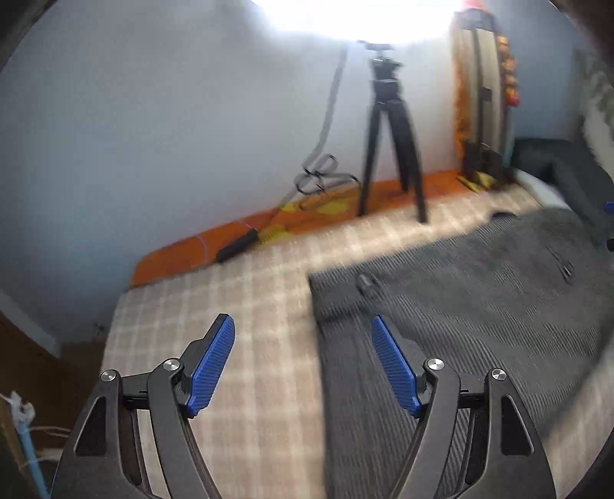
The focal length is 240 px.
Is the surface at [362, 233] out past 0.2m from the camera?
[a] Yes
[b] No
[a]
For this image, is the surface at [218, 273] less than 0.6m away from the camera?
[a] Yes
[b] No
[a]
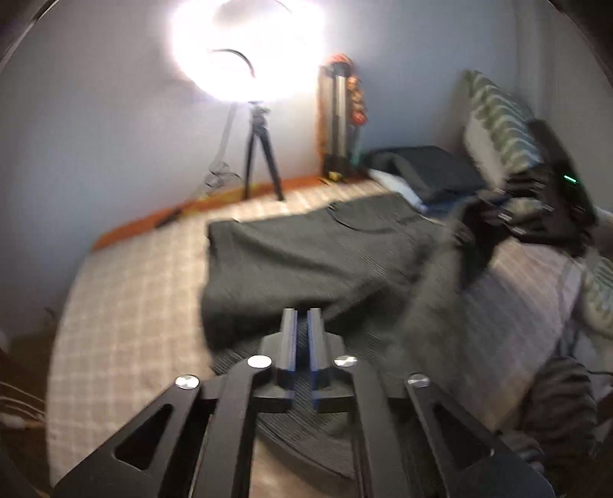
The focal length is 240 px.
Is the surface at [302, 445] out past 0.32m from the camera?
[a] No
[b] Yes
[a]
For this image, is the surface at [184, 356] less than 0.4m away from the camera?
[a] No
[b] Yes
[b]
